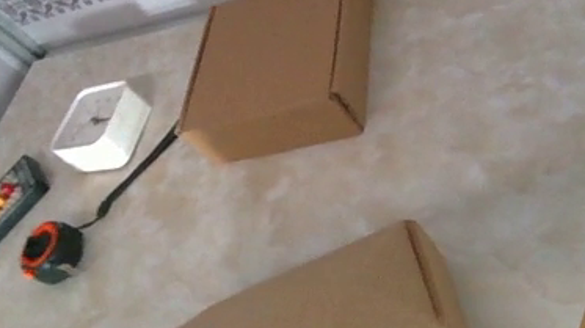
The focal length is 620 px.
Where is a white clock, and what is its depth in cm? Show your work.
Position in the image: (102, 126)
Edge pixels: (79, 170), (126, 83)
Size in the image = √((126 - 79)² + (170 - 83)²) = 99 px
Actual size ≈ 10.3 cm
Depth = focal length · actual size / size in the image = 620 · 10.3 / 99 = 64.5 cm
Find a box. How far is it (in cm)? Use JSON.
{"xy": [279, 79], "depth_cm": 49.2}
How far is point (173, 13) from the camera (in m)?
0.77
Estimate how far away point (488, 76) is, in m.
0.45
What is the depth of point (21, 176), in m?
0.69
